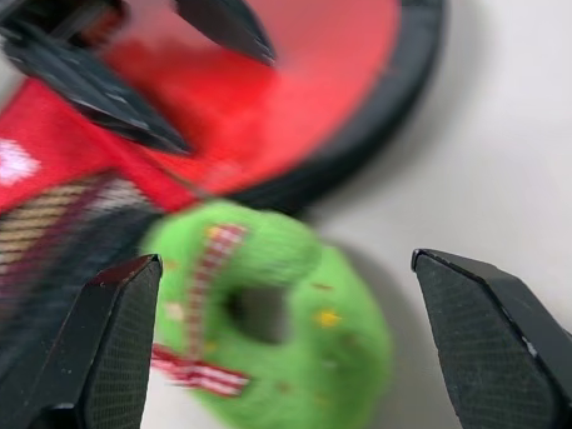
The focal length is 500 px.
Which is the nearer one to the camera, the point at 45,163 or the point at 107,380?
the point at 107,380

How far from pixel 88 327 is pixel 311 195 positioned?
0.118 meters

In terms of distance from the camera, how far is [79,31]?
18.6cm

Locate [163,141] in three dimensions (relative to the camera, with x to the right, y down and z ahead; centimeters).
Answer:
(-4.5, -2.7, 17.7)

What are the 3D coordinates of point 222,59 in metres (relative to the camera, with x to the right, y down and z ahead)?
(-0.027, -0.064, 0.203)

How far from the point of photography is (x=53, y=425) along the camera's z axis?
0.188 feet

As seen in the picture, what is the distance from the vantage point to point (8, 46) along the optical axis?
168 millimetres

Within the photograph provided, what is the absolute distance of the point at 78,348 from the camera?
64mm

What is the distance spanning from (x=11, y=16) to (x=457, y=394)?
17.8 cm

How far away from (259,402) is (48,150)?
13.7 centimetres

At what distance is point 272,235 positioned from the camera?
14.8 cm

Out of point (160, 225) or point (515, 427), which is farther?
point (160, 225)

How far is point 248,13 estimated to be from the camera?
0.613 feet

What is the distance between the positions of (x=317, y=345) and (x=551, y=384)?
7.7cm

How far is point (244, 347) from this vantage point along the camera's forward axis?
5.67 inches

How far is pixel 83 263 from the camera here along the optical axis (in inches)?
6.68

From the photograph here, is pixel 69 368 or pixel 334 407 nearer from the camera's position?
pixel 69 368

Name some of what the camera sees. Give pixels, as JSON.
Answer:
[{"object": "green plush ring", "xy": [280, 339]}]
